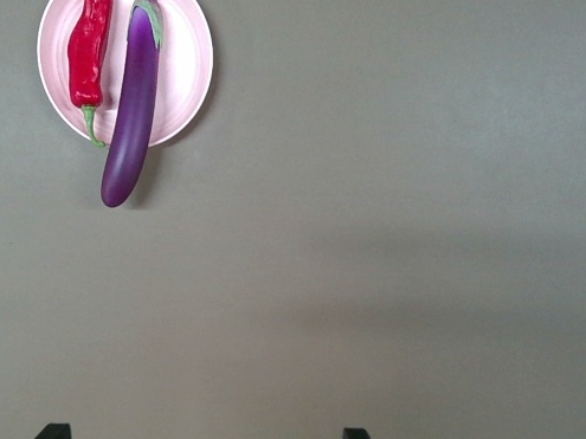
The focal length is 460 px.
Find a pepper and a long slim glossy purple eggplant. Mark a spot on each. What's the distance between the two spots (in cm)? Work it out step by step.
Pepper: pixel (87, 45), depth ~ 49.7 cm
Long slim glossy purple eggplant: pixel (129, 146), depth ~ 49.1 cm
Gap across the image ~ 12.2 cm
Depth gap = 49.7 - 49.1 = 0.6 cm
Total distance = sqrt(gap across the image**2 + depth gap**2) = sqrt(12.2**2 + 0.6**2) = 12.2 cm
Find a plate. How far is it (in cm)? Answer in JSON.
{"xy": [184, 77], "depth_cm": 52.7}
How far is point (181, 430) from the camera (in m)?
0.638
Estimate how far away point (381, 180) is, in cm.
55.2
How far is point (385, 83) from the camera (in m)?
0.527
